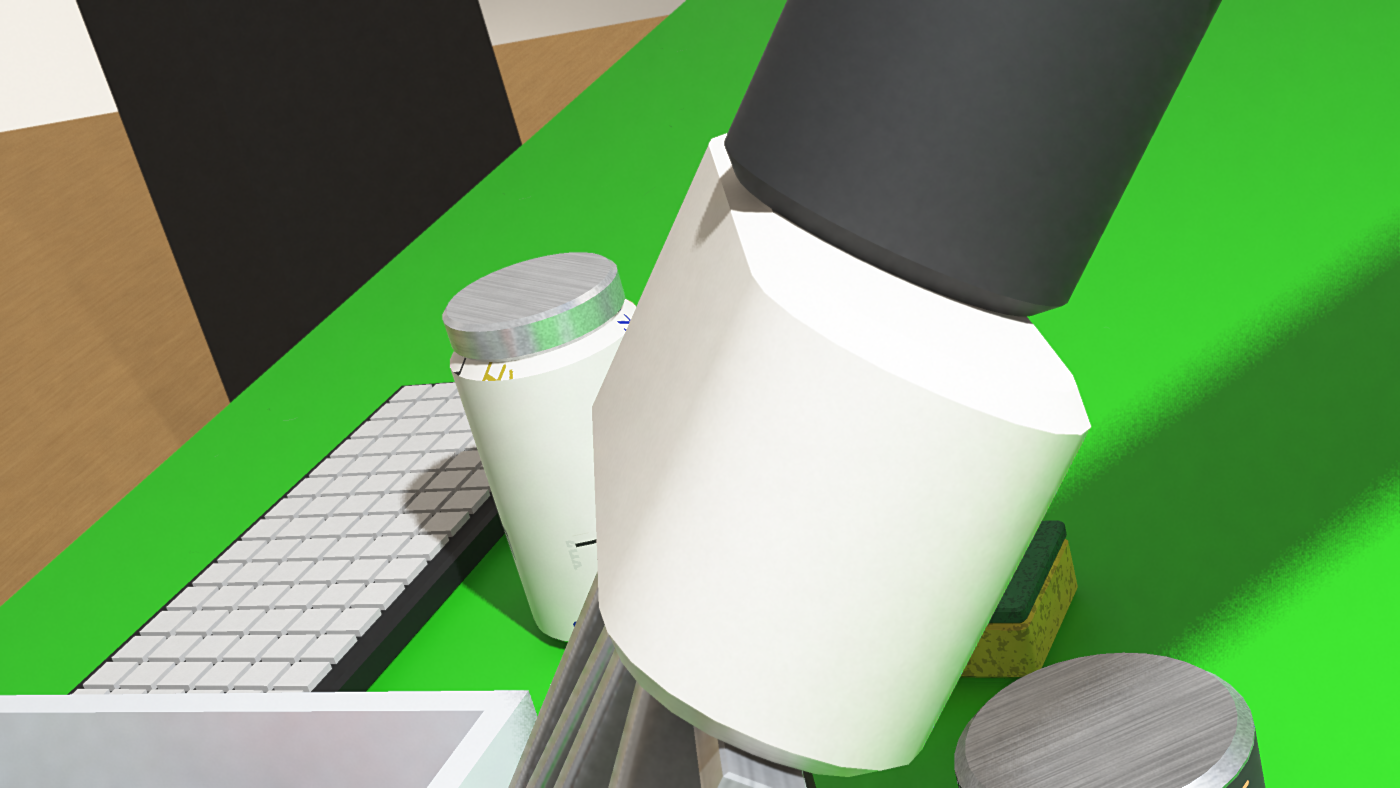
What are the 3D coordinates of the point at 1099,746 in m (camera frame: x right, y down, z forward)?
(0.112, 0.099, 0.561)

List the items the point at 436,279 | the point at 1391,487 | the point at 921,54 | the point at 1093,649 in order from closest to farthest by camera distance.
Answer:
the point at 921,54 < the point at 1093,649 < the point at 1391,487 < the point at 436,279

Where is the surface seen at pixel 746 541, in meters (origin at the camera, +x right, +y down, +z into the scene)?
(0.005, 0.016, 0.218)

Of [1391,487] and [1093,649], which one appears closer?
[1093,649]

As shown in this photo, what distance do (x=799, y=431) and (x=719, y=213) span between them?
0.056 m

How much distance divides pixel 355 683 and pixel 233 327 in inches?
63.29

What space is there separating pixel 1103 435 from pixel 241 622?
0.357 metres

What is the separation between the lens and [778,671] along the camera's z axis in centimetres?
21.9

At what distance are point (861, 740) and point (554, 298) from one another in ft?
1.630

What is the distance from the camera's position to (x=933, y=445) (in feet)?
0.694

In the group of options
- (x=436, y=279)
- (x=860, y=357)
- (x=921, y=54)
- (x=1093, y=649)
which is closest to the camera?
(x=860, y=357)

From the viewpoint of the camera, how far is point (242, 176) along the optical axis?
7.234 feet

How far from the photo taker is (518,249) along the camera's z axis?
1227 millimetres

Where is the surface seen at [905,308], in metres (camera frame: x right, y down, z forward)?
(0.023, -0.010, 0.226)

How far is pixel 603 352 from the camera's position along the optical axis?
0.710 metres

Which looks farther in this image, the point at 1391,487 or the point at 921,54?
the point at 1391,487

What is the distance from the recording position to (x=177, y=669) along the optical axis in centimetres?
79.1

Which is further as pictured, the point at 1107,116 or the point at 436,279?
the point at 436,279

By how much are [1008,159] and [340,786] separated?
1.446 ft

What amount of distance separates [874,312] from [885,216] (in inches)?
0.94

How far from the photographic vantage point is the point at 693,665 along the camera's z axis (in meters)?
0.222

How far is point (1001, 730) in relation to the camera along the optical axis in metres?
0.580

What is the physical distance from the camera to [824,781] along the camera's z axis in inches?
25.23
